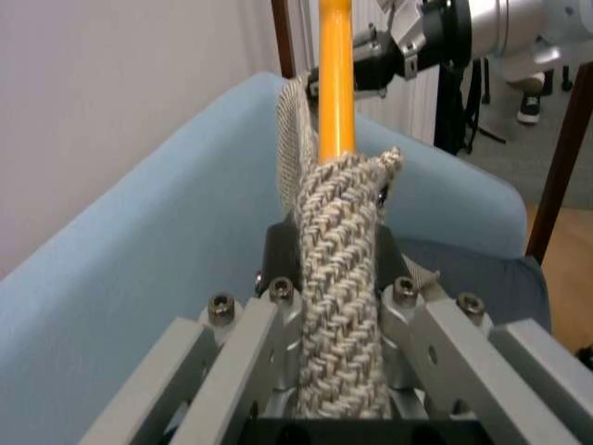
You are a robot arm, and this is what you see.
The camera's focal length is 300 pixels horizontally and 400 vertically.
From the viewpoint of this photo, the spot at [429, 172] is 0.69 m away.
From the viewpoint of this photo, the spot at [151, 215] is 0.51 m away.
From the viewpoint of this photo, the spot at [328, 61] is 0.14 m away.
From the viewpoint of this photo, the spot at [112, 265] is 0.46 m away.
